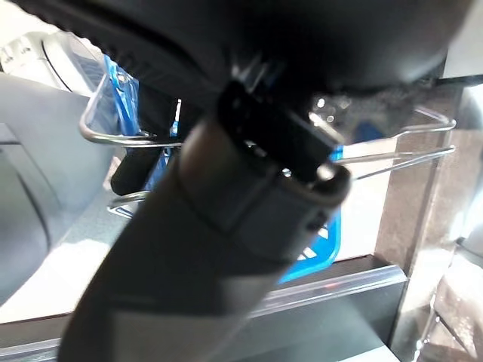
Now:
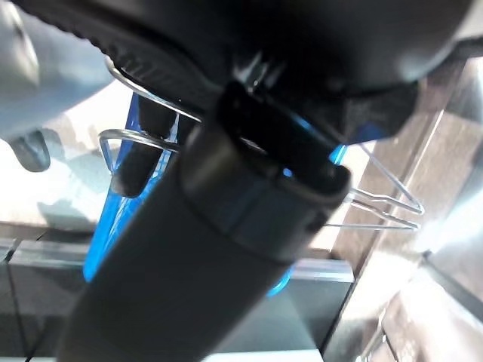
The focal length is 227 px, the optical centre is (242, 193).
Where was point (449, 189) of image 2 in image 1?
[467, 185]
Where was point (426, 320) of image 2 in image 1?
[472, 296]
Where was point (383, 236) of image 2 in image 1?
[424, 236]
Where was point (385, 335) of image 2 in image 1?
[438, 316]
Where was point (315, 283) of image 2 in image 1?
[375, 290]
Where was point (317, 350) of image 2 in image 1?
[384, 345]
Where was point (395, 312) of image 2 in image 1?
[444, 295]
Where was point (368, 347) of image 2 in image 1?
[426, 329]
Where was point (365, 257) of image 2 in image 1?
[411, 257]
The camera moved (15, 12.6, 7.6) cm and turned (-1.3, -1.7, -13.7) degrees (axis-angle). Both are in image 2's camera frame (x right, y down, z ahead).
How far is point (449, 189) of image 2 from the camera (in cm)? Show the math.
Match in image 1: (467, 185)
Lens distortion: small
Corrected for the turn = (467, 185) rotated by (1.3, 1.7, 13.7) degrees = (476, 235)
Shift in y = 235 − 189 = 46 px
Pixels from centre = 235 − 193 = 42 px
Depth = (focal length × move down − pixels from centre × move ahead) ÷ shift = (227 × 12.6 − 42 × 7.6) ÷ 46 = (2860.2 − 319.2) ÷ 46 = 2541 ÷ 46 = 55.2 cm
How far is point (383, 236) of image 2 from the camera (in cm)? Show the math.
Match in image 1: (424, 236)
Lens distortion: small
Corrected for the turn = (424, 236) rotated by (1.3, 1.7, 13.7) degrees = (419, 275)
Shift in y = 275 − 236 = 39 px
Pixels from centre = 275 − 193 = 82 px
Depth = (focal length × move down − pixels from centre × move ahead) ÷ shift = (227 × 12.6 − 82 × 7.6) ÷ 39 = (2860.2 − 623.2) ÷ 39 = 2237 ÷ 39 = 57.4 cm
